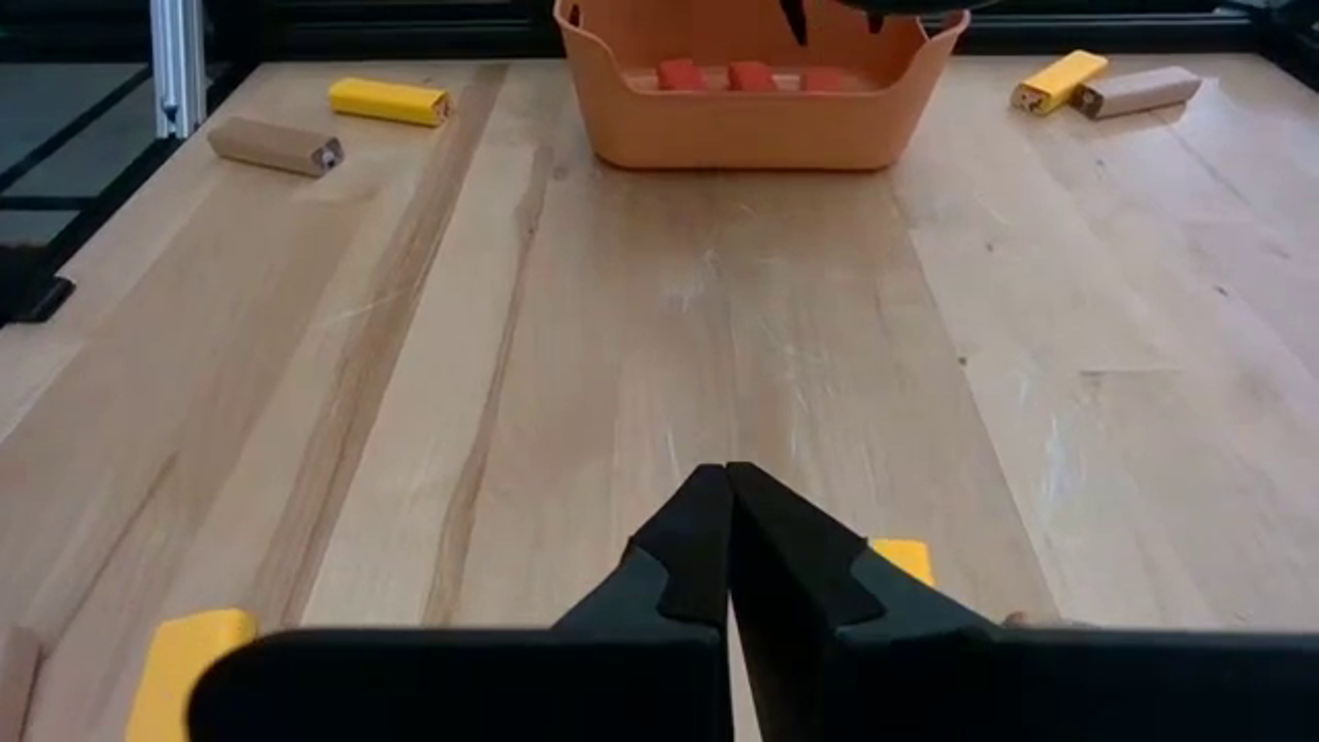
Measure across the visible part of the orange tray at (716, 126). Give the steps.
Actual span ≈ 18.2 cm
Edges: (575, 83), (933, 86)
Span in pixels = √((933 - 575)² + (86 - 83)²) = 358 px
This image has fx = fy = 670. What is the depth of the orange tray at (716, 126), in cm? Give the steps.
Depth = focal length × actual span / span in pixels = 670 × 18.2 / 358 = 34.1 cm
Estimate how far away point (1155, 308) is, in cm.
29.3
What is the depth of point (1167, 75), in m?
0.415
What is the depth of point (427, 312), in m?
0.298
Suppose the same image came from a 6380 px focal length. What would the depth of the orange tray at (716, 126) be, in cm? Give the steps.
Depth = focal length × actual span / span in pixels = 6380 × 18.2 / 358 = 324.3 cm
